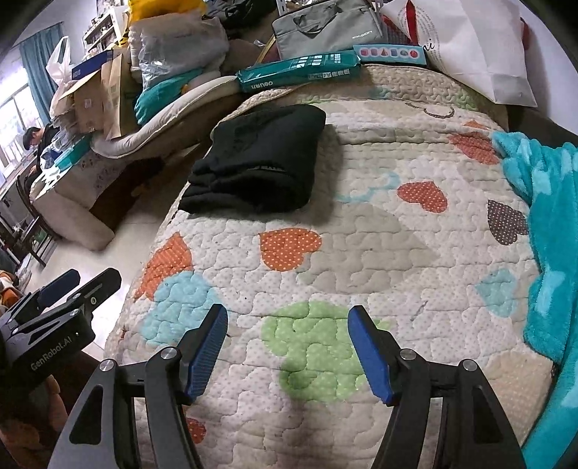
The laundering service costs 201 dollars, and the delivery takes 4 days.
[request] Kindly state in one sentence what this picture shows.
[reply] The picture shows a folded black cloth on a patterned quilt in a cluttered room, viewed from behind black gripper fingers.
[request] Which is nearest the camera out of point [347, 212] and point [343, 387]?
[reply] point [343, 387]
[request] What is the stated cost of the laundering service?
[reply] The laundering service costs 201 dollars.
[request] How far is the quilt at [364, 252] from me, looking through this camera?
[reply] 201 millimetres
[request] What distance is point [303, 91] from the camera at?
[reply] 503 millimetres
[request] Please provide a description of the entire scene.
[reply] A bed is covered with a pale quilt decorated with hearts and other patches, and a folded black cloth lies upon it. Bags, packages and boxes are gathered along the far side and to the left, while a teal fabric hangs at the right. Black gripper parts are visible in the foreground.
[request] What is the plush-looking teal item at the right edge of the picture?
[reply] It appears to be a soft teal blanket or towel.
